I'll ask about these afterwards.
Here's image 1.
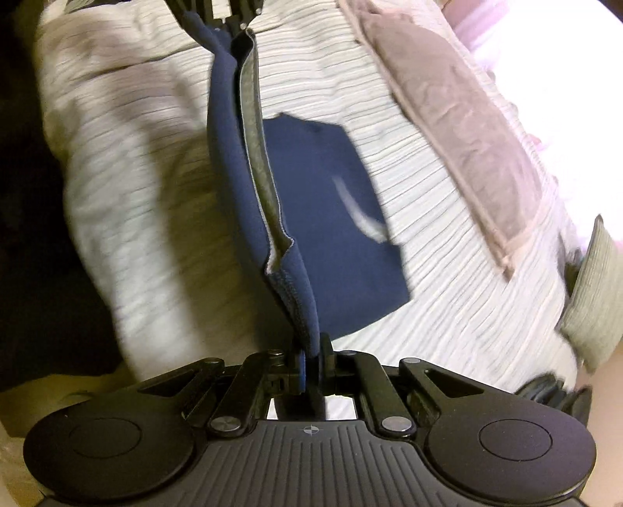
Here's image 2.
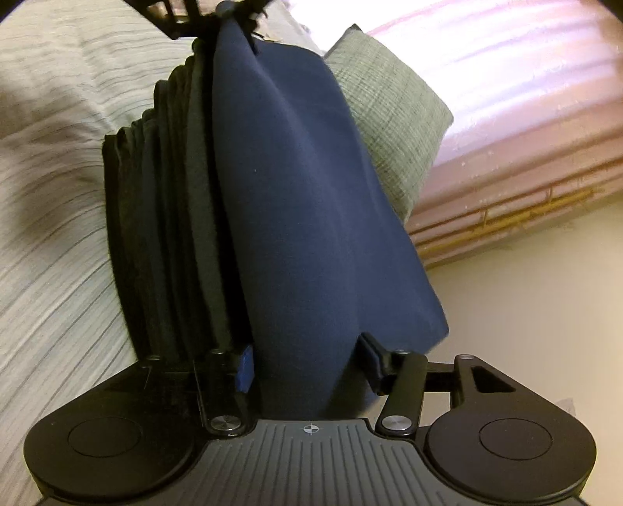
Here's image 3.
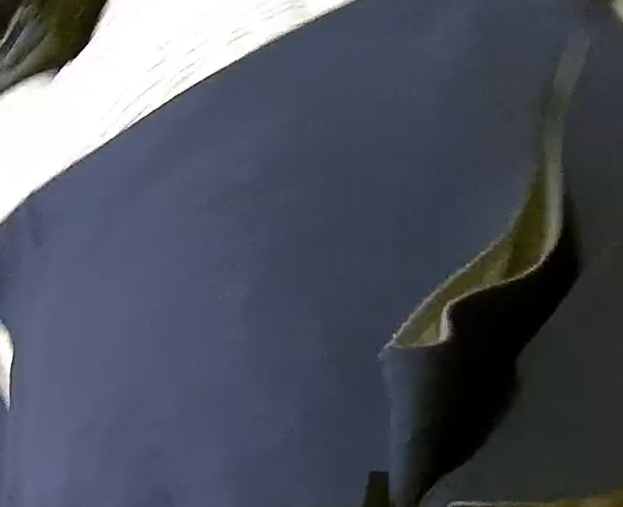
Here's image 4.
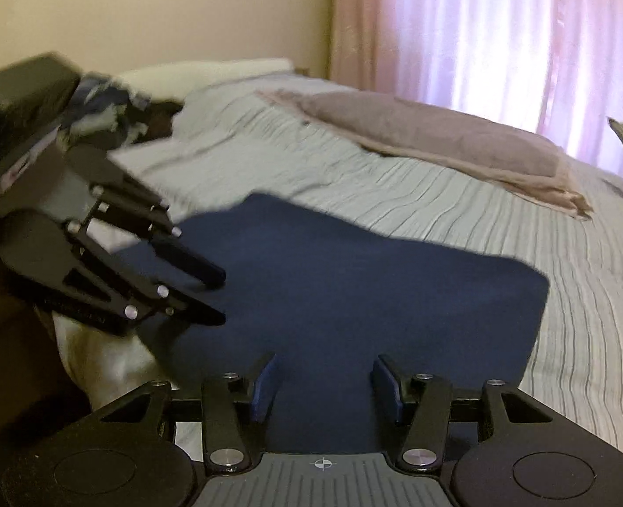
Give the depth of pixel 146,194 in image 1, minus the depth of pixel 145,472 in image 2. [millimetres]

275 mm

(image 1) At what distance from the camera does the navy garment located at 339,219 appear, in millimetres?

421 mm

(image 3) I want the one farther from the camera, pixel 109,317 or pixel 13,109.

pixel 13,109

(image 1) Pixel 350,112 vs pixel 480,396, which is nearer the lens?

pixel 480,396

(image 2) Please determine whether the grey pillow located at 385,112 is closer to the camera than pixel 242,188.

no

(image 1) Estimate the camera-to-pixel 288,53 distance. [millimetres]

426 mm

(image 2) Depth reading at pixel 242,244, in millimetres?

120 mm

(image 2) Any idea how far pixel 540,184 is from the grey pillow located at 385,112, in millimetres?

1817 mm

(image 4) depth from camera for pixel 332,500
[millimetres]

43 mm

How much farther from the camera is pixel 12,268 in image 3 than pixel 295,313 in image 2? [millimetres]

303 mm

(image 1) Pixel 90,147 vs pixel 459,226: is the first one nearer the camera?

yes

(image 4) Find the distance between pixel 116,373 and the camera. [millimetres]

194 mm

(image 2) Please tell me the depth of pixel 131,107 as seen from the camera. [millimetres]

306 mm

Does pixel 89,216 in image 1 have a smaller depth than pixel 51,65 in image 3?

yes

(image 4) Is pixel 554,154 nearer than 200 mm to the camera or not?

no

